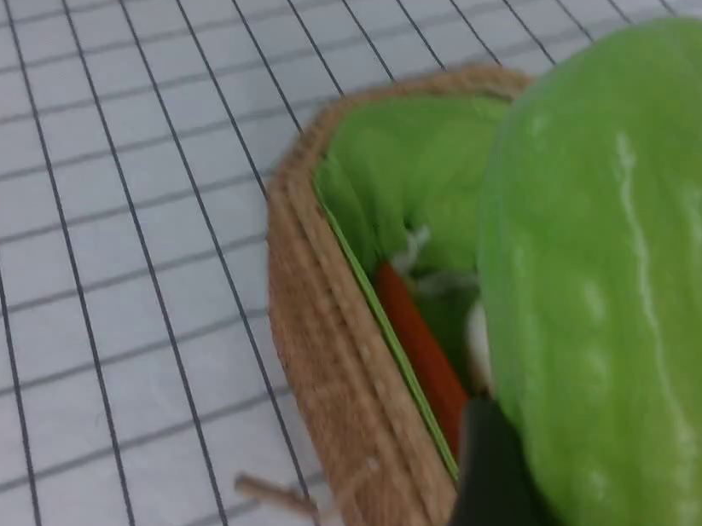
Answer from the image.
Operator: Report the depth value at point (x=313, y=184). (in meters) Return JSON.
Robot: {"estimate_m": 0.353}
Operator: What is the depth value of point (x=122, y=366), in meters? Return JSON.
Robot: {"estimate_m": 0.428}
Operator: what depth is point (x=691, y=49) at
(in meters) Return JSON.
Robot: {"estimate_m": 0.117}
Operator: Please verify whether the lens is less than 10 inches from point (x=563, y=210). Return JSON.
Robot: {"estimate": true}
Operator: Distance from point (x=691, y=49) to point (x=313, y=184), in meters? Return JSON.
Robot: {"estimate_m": 0.245}
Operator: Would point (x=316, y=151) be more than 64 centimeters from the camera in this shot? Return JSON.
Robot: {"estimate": false}
